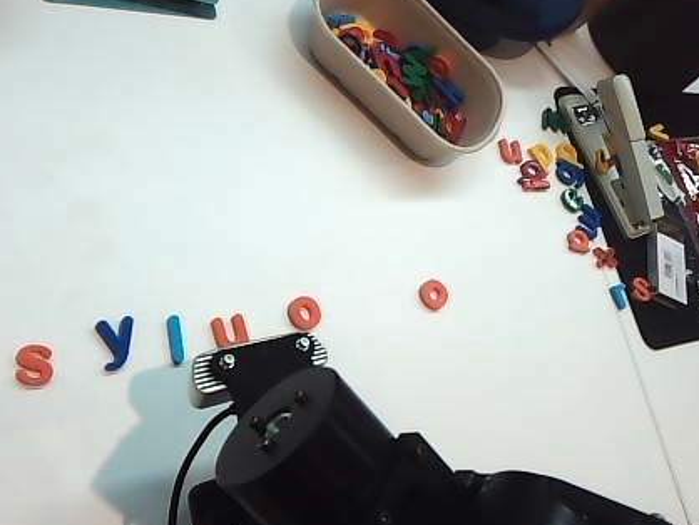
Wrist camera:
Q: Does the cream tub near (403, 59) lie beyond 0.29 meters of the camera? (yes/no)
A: Yes.
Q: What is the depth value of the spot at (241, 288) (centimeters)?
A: 54.0 centimeters.
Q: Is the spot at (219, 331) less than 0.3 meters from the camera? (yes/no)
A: No.
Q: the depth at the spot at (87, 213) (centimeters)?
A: 50.8 centimeters.
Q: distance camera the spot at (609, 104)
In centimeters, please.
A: 74.4 centimeters.
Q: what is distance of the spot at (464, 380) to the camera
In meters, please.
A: 0.600 meters.
